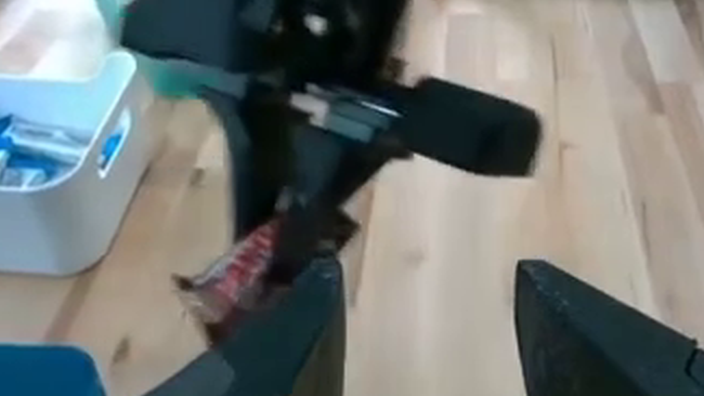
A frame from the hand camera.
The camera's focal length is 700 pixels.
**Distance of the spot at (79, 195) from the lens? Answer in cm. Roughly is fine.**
40 cm

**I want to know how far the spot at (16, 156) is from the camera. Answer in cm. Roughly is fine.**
49 cm

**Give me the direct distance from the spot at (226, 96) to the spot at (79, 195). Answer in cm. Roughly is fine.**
16 cm

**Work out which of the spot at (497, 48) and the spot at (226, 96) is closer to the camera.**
The spot at (226, 96)

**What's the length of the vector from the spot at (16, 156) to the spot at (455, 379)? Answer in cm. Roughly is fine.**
33 cm

